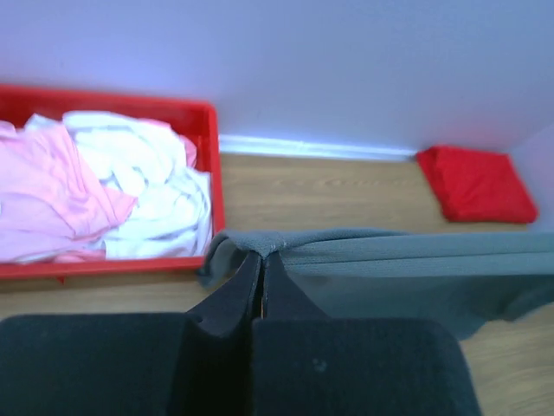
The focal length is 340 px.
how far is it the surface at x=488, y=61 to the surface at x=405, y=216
approximately 31.3 centimeters
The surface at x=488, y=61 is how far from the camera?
approximately 58.5 centimeters
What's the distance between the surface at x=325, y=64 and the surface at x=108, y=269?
approximately 44.4 centimeters
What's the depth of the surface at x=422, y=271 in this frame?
approximately 16.8 centimeters
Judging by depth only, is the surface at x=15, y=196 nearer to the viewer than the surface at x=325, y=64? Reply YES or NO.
YES
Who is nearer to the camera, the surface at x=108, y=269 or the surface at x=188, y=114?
the surface at x=108, y=269
